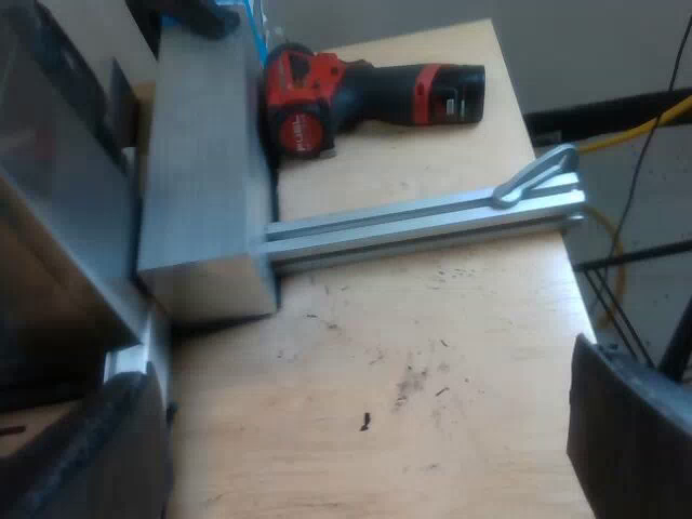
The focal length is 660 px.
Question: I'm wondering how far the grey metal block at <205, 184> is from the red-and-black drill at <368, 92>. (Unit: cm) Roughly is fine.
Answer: Around 19 cm.

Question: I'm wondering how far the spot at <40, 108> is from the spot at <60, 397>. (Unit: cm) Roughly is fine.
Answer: Around 18 cm.

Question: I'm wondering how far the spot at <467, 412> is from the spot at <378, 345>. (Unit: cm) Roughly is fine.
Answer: Around 8 cm.

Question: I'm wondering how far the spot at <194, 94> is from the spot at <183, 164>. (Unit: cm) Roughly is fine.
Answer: Around 8 cm.

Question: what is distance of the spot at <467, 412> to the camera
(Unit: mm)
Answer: Around 443 mm.

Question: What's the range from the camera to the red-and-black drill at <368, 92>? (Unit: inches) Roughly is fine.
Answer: Roughly 23 in from the viewpoint.

